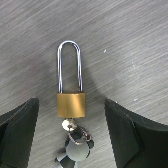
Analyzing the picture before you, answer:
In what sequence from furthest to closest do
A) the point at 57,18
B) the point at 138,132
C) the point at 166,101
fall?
the point at 166,101 > the point at 57,18 > the point at 138,132

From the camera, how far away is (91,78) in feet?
0.489

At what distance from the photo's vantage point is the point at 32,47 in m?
0.140

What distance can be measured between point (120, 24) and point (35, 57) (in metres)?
0.092

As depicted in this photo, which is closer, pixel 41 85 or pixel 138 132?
pixel 138 132

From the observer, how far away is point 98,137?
0.164 m

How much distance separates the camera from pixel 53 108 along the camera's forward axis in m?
0.154

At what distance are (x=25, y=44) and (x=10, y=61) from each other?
0.081 feet

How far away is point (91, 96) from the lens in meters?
0.153

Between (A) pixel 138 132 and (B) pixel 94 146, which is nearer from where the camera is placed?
(A) pixel 138 132

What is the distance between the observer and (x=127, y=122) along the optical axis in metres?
0.091

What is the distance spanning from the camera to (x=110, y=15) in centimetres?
13.7

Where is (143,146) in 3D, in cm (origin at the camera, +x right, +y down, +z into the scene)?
(3.0, 3.2, 7.1)

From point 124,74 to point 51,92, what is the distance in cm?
8.2

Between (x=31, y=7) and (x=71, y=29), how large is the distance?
0.045 meters

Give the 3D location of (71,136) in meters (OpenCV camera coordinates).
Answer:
(-0.014, 0.059, 0.152)

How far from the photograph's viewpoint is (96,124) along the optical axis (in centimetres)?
16.0
